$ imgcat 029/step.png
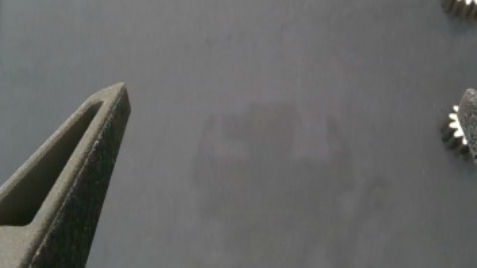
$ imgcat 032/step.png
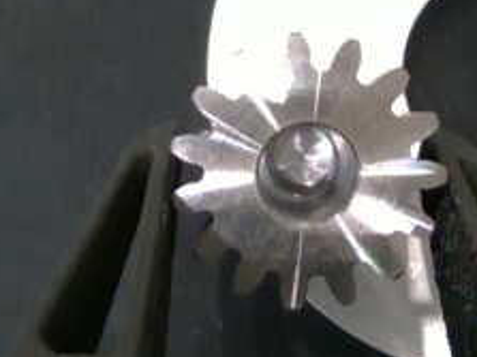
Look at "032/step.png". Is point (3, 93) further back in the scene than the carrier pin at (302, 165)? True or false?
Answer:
True
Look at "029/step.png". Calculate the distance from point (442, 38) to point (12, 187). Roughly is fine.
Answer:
Roughly 0.39 metres.
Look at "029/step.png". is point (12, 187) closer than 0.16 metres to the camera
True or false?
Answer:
True
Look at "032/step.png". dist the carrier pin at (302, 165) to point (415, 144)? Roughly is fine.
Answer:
It comes to 0.02 metres.
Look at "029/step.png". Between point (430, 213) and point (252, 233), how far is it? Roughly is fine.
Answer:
It's about 0.14 metres.
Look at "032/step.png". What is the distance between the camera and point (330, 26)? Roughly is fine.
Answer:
I'd estimate 0.16 metres.
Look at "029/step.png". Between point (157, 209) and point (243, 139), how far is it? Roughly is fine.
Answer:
Best guess: 0.09 metres.
